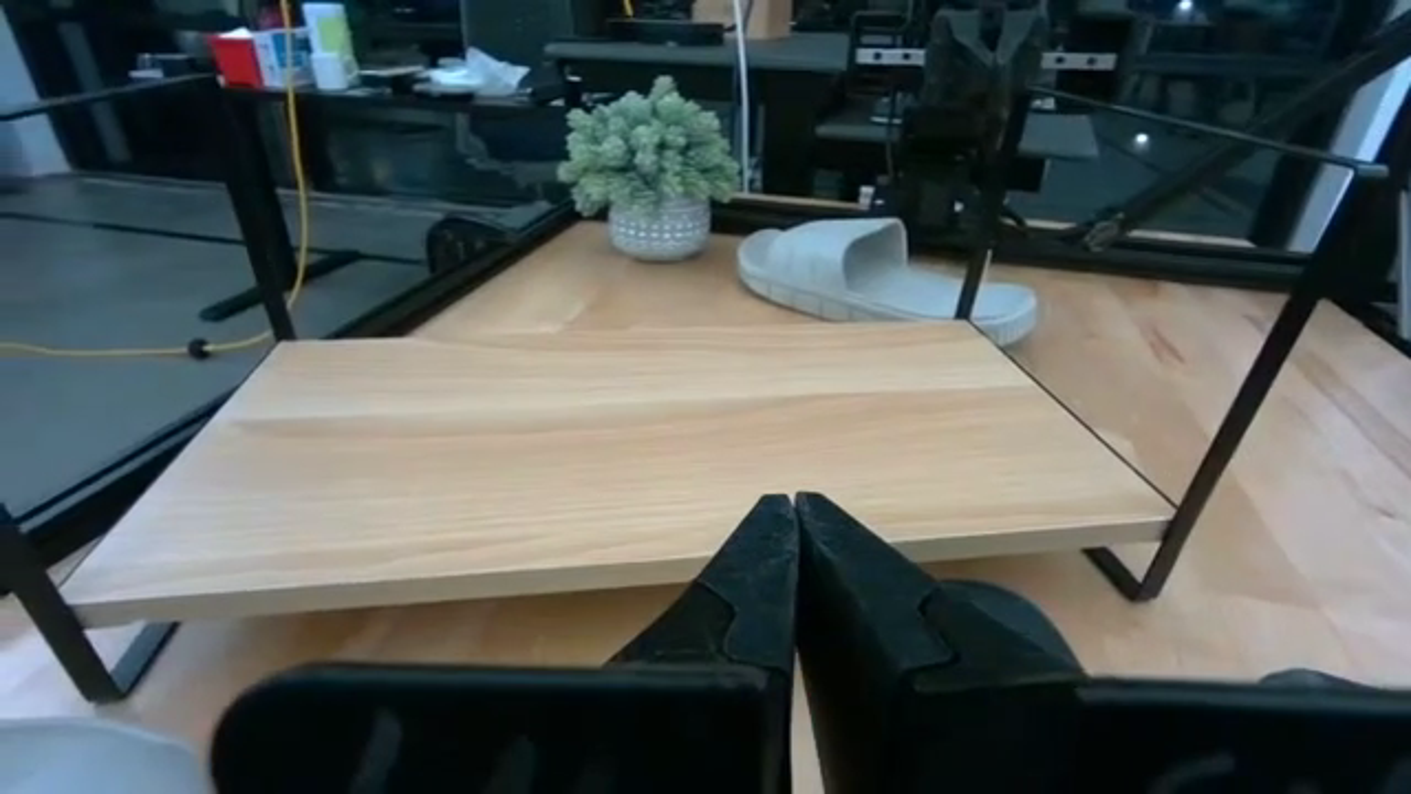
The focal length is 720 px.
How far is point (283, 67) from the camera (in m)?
1.891
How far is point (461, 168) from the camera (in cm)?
320.5
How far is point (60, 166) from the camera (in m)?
3.505
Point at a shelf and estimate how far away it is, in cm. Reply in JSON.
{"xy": [618, 451], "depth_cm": 31.7}
